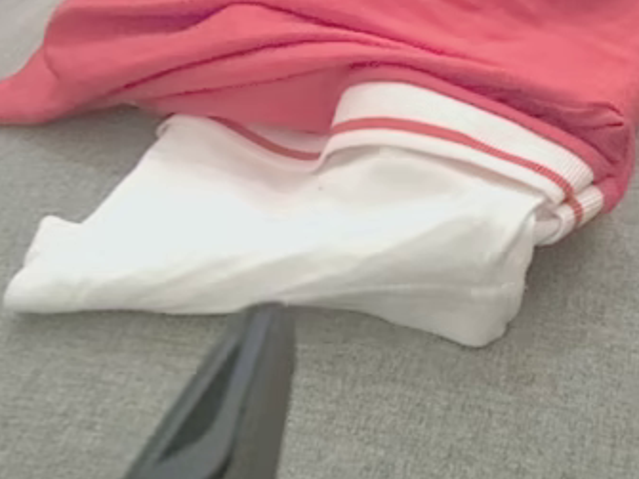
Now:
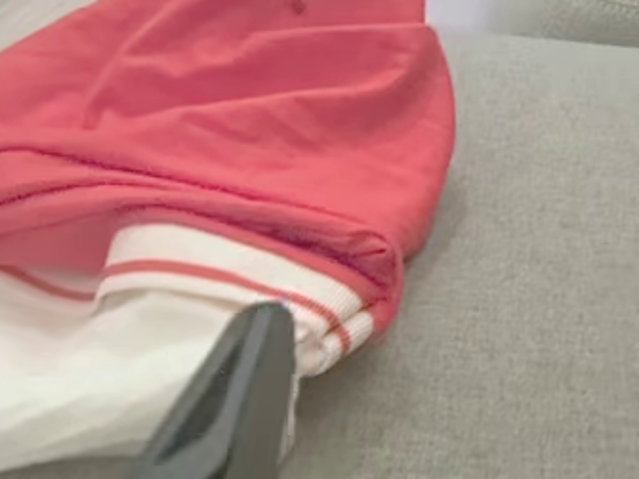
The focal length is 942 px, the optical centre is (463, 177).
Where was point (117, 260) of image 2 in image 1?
[346, 117]
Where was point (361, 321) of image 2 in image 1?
[592, 196]
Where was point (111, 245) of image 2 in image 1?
[340, 102]
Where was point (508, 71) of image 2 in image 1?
out of view
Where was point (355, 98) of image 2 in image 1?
out of view
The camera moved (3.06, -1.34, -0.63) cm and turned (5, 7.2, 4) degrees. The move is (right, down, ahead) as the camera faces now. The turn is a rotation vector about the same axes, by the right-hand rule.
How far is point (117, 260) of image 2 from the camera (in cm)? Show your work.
Match in image 1: (346, 117)
Lens distortion: small
Corrected for the turn = (346, 117) rotated by (-5, -7.2, -4) degrees = (222, 212)
Disparity in x = 222 − 117 = 105 px
Pixels from centre = 222 − 463 = -241 px
Depth = (focal length × move right − pixels from centre × move ahead) / disparity = (942 × 3.06 − (-241) × (-0.63)) / 105 = (2882.52 − 151.83) / 105 = 2730.69 / 105 = 26.0 cm
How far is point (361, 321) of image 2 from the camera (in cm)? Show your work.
Match in image 1: (592, 196)
Lens distortion: small
Corrected for the turn = (592, 196) rotated by (-5, -7.2, -4) degrees = (477, 273)
Disparity in x = 477 − 361 = 116 px
Pixels from centre = 477 − 463 = 14 px
Depth = (focal length × move right − pixels from centre × move ahead) / disparity = (942 × 3.06 − 14 × (-0.63)) / 116 = (2882.52 − (-8.82)) / 116 = 2891.34 / 116 = 24.9 cm
